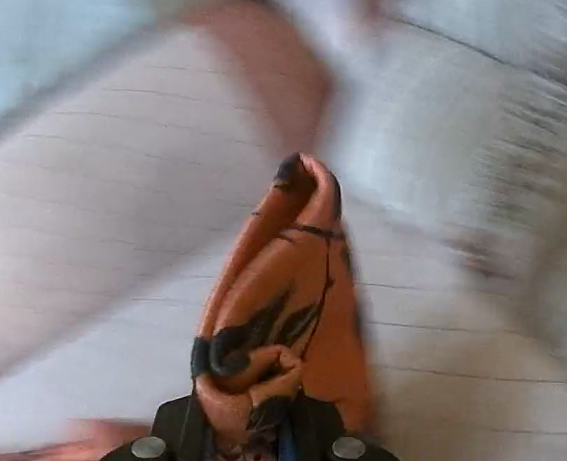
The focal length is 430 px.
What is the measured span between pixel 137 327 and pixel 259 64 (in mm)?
322

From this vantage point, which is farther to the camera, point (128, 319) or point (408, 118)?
point (128, 319)

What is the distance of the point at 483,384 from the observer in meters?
0.25

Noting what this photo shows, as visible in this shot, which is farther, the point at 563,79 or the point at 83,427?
the point at 83,427

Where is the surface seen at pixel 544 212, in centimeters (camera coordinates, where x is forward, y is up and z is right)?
(26.8, 1.5, 18.9)

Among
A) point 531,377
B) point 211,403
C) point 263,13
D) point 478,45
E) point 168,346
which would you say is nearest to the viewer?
point 211,403

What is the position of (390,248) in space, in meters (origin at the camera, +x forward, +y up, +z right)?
(0.380, -0.016, 0.097)

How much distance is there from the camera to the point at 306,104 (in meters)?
0.47

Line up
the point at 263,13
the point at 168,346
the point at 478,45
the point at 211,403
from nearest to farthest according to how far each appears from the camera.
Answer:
1. the point at 211,403
2. the point at 478,45
3. the point at 168,346
4. the point at 263,13

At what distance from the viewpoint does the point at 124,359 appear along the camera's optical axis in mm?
415

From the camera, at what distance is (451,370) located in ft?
0.90

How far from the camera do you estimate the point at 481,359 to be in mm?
269

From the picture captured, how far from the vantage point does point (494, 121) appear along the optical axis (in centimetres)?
30.7

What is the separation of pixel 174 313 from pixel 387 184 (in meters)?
0.25

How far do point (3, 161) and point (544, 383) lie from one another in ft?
1.92

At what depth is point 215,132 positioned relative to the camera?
45.2 cm

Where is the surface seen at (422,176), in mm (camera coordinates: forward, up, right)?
(355, 46, 120)

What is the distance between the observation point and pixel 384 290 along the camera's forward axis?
35.2 centimetres

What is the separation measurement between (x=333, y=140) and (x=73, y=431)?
1.365 ft

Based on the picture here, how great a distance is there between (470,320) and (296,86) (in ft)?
1.01

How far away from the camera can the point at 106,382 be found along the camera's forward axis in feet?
1.31

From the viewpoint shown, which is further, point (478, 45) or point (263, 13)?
point (263, 13)

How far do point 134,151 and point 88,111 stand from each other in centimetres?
8.2
